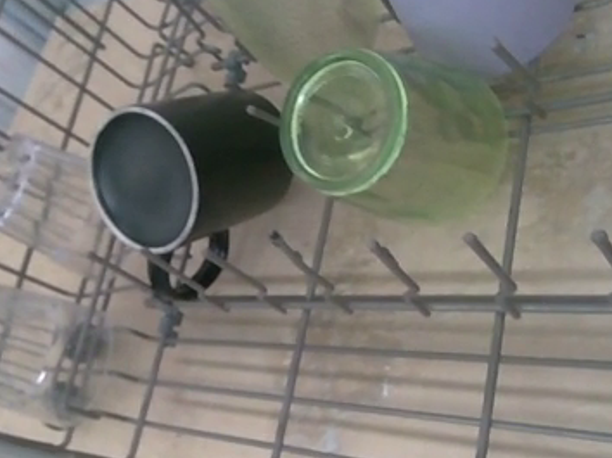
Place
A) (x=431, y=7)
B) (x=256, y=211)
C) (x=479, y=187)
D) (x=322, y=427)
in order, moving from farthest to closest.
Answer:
(x=256, y=211) → (x=322, y=427) → (x=479, y=187) → (x=431, y=7)

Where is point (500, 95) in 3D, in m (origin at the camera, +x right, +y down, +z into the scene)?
(0.109, -0.074, 0.400)

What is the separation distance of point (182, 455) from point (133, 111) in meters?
0.217

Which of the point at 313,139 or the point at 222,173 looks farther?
the point at 222,173

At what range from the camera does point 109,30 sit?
2.226ft

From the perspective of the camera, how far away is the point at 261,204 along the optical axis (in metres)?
0.405

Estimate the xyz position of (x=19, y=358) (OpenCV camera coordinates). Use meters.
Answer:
(-0.177, 0.080, 0.405)

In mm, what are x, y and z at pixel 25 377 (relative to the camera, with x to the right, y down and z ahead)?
(-175, 92, 405)

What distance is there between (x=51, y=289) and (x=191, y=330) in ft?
0.544

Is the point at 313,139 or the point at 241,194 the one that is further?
the point at 241,194

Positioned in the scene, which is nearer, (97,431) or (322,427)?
(322,427)

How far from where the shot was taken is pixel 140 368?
0.476 meters

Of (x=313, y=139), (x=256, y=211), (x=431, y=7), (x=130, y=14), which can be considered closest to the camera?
(x=431, y=7)

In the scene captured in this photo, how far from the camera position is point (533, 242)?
0.356 meters

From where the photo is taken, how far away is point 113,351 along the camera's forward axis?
1.591ft

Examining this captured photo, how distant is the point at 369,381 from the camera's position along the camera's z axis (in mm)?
373

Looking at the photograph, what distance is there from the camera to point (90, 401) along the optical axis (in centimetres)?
46.6

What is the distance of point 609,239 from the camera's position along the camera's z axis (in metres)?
0.332

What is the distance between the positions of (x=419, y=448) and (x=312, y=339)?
0.097 metres

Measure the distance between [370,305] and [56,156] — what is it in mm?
227

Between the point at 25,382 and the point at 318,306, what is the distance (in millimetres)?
188

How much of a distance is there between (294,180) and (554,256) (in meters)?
0.187

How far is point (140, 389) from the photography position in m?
0.468
